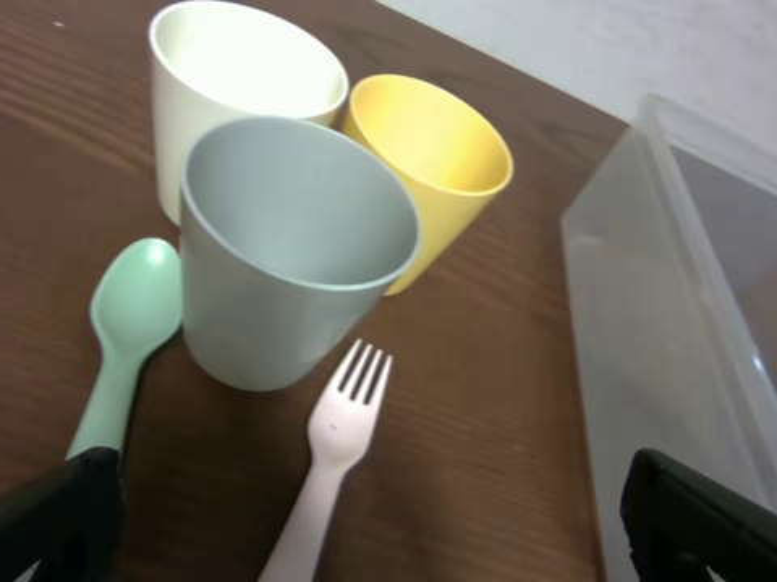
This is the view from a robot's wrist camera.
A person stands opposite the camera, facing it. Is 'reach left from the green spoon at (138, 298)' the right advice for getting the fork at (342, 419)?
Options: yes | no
yes

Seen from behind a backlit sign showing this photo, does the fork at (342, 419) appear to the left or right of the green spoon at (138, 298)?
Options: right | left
left

